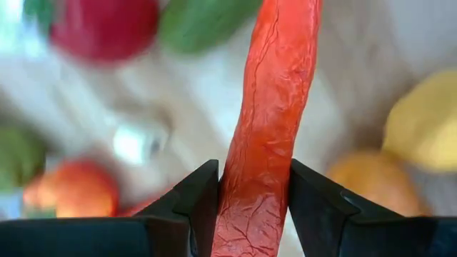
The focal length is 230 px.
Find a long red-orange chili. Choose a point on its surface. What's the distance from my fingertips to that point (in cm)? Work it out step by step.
Where the fingertips would meet: at (252, 171), depth ≈ 11.0 cm
Long red-orange chili: at (281, 57), depth ≈ 8.3 cm
Forward = object depth - fingertip depth = 8.3 - 11.0 = -2.7 cm
Right of the fingertips ≈ 0.8 cm
Down from the fingertips ≈ -4.6 cm
Distance = sqrt(forward^2 + right^2 + down^2) = sqrt((-2.7)^2 + 0.8^2 + (-4.6)^2) = 5.4 cm
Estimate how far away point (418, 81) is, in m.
0.143
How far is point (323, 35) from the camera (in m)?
0.144
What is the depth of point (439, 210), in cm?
17.7
